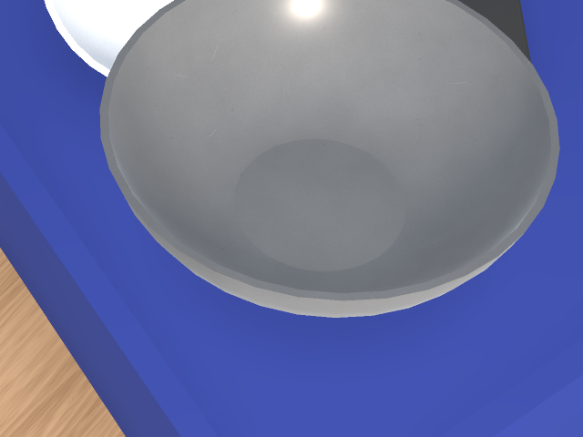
### What distance is point (260, 160) from the camera at?
Options: 0.330 m | 0.206 m | 0.529 m
0.529 m

### Report the point-to-point distance between the bowl located at (329, 147) and point (64, 55).
Options: 0.073 m | 0.222 m | 0.127 m | 0.042 m
0.127 m

### Determine whether the bowl located at (329, 147) is located at a distance greater than 1.3 m from the camera.
Options: No | Yes
No

### Depth of point (15, 129) from the viewer?
Options: 1.459 m | 0.560 m | 0.904 m
0.560 m

### Which object, point (444, 286) or point (64, 55), has more distance to the camera?
Options: point (64, 55) | point (444, 286)
point (64, 55)

### Does point (322, 157) lie beyond 0.3 m of the camera?
Options: No | Yes
Yes

